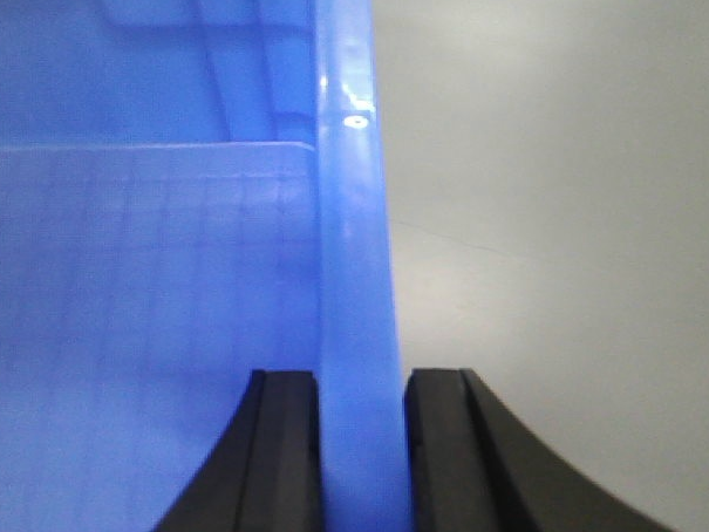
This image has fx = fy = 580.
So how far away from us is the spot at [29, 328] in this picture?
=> 0.283 meters
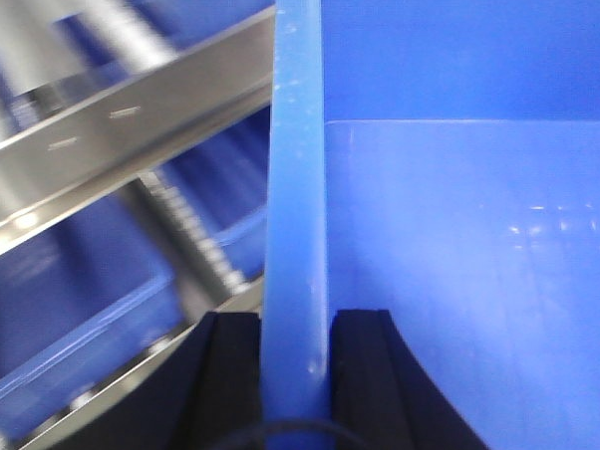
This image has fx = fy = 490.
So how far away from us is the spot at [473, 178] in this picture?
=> 0.310 meters
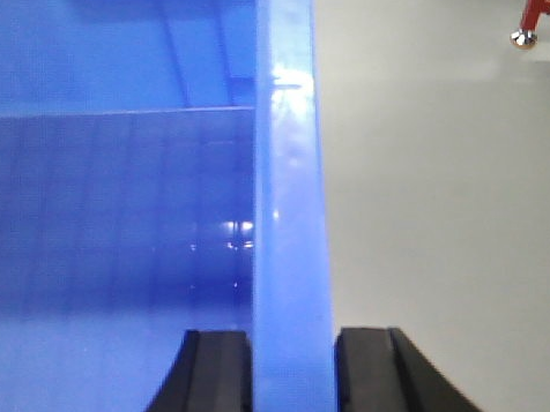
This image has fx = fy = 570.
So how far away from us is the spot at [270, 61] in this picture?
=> 0.144 meters
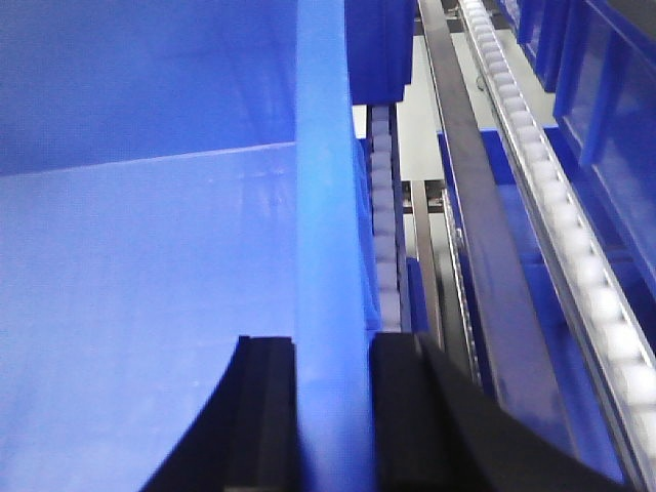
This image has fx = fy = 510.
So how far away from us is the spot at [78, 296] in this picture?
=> 0.306 meters
